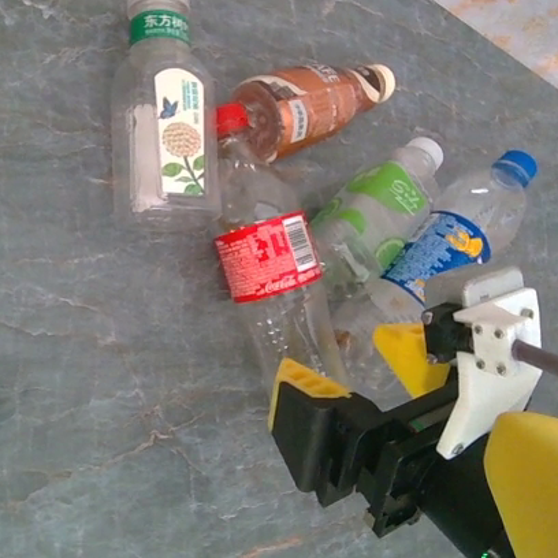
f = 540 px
> To push the bottle at (166, 179) off the nearer of the photo's left and right edges, which side of it do I poke, left or right?
Right
> Would a gripper nudging the bottle at (166, 179) straight to the image's vertical midline push it right or left?
Right
